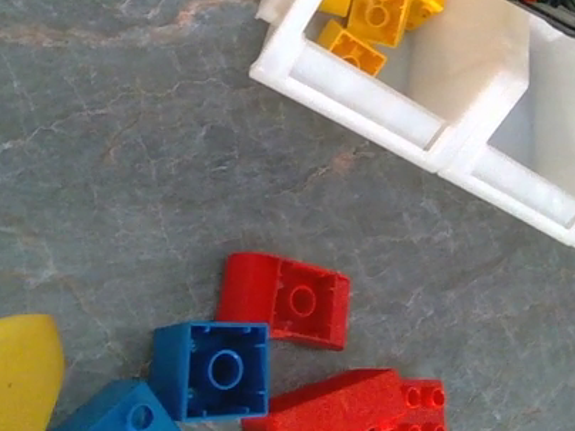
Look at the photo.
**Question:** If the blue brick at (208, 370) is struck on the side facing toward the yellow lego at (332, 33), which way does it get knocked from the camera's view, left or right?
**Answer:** left

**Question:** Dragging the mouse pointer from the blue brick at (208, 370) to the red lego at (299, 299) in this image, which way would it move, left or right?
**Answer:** right

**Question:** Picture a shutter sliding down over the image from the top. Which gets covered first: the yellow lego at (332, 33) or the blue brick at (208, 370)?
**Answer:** the yellow lego

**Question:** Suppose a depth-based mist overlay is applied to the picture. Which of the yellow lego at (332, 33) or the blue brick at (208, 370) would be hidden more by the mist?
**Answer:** the yellow lego

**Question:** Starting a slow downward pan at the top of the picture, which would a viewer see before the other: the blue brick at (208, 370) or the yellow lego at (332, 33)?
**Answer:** the yellow lego

